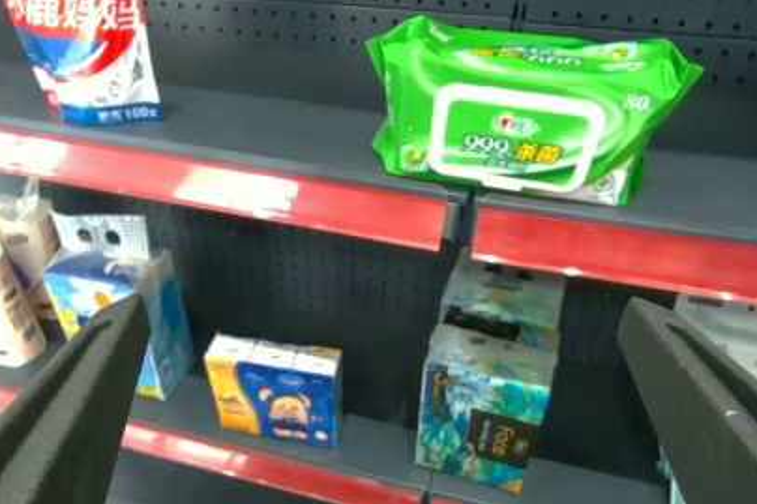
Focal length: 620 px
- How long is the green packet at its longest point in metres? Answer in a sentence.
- From one end to the other, the green packet is roughly 0.189m.
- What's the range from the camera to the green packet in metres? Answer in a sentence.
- The green packet has a depth from the camera of 0.422m.
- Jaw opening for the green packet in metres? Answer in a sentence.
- A gripper closing on the green packet needs an opening of about 0.108m.
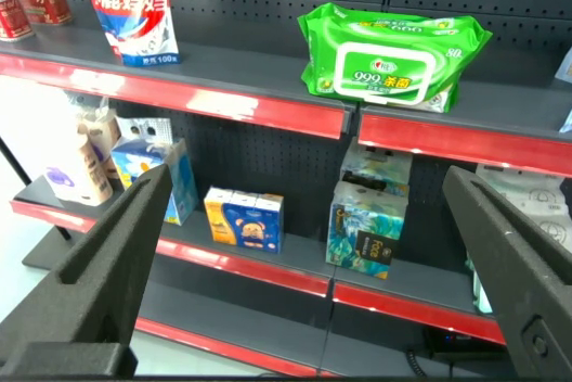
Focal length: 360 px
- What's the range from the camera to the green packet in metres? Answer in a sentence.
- The green packet has a depth from the camera of 0.422m.
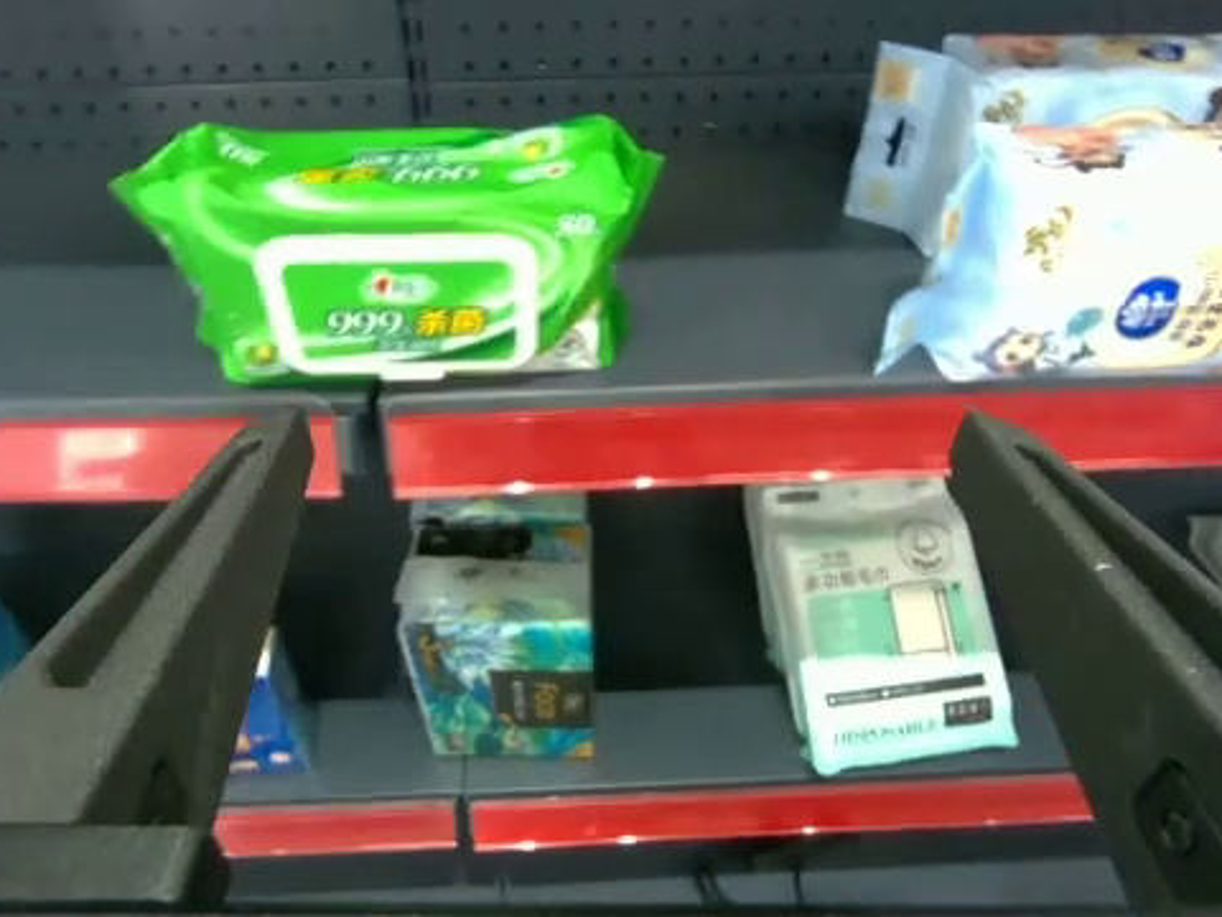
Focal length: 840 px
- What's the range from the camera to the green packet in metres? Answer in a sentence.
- The green packet has a depth from the camera of 0.342m.
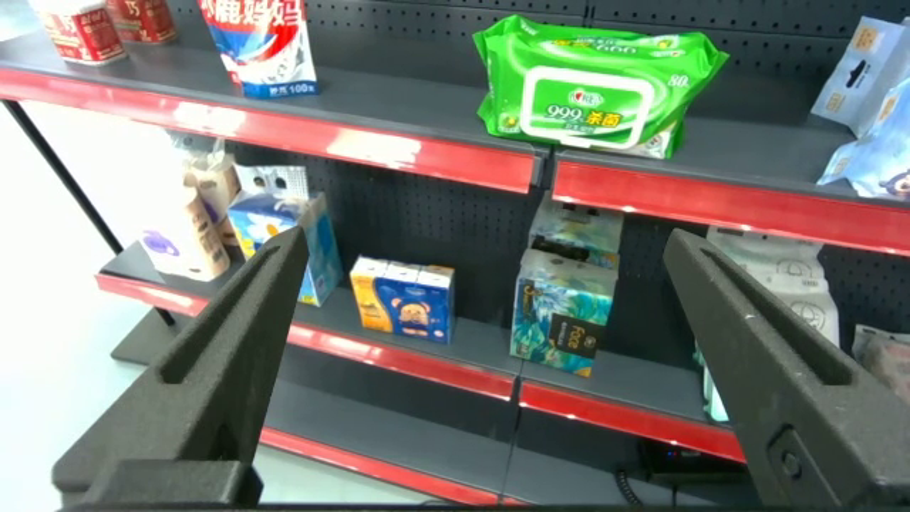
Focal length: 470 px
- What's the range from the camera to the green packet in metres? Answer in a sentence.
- The green packet has a depth from the camera of 0.422m.
